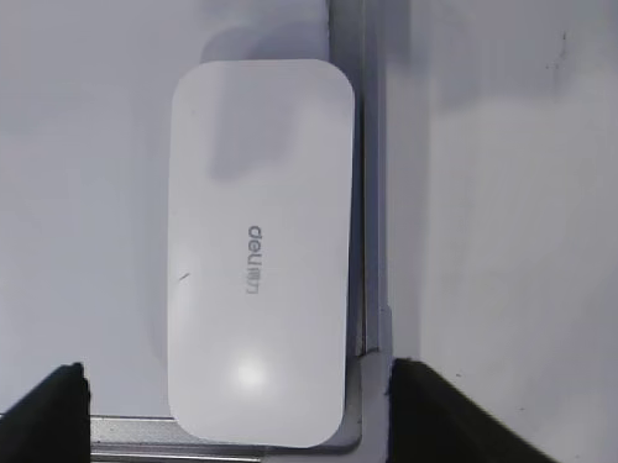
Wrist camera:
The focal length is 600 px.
the eraser located at x=260, y=254 left-right offset relative to the gripper (millimeters; positive means left) ... -10
jaw tips to the eraser located at x=260, y=254 forward along the approach axis (millimeters) ... 87
